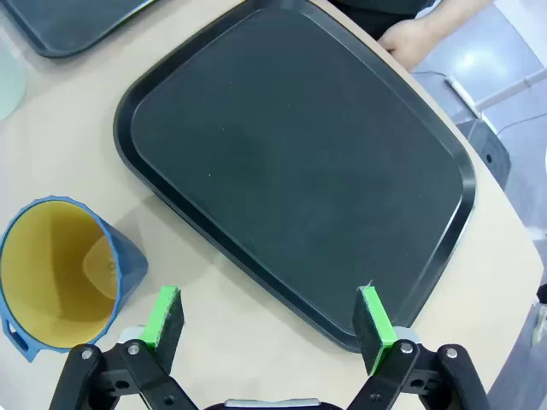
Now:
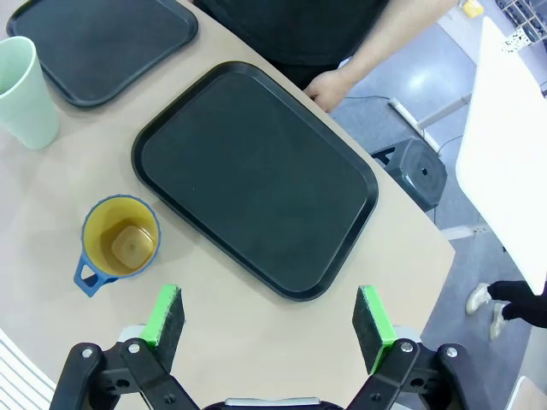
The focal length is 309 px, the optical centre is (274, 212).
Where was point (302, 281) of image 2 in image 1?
hidden
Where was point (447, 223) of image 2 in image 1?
hidden
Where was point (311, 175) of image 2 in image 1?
[391, 159]
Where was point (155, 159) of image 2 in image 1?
[151, 127]
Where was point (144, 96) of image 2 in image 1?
[143, 37]
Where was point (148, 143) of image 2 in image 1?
[141, 105]
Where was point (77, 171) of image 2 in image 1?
[41, 148]
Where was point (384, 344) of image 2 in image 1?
on the gripper
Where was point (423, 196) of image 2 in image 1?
hidden
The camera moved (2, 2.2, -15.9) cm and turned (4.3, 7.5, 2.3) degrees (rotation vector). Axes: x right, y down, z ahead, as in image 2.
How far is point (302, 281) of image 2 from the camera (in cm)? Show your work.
In image 1: hidden, so can't triangulate
Depth by eye ~ 43.9 cm
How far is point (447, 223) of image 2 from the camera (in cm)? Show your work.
In image 1: hidden, so can't triangulate
Depth by eye ~ 175.1 cm
